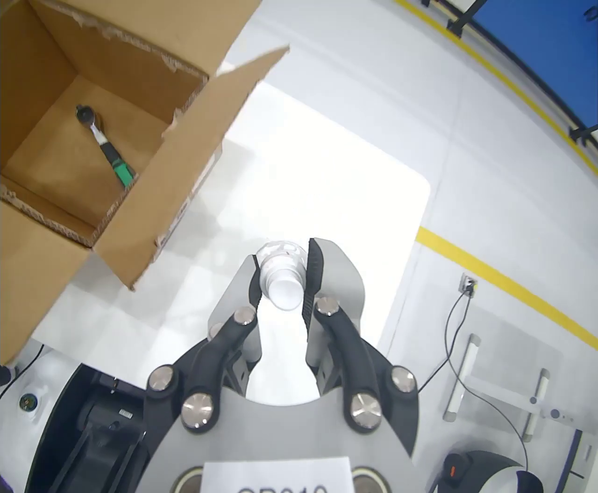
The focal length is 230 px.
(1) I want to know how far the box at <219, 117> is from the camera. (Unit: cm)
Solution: 18.2
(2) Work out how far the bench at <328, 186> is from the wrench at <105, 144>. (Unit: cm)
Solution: 38.8
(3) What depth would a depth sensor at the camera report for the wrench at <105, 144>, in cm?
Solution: 34.5
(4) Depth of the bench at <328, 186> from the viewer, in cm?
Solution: 44.6
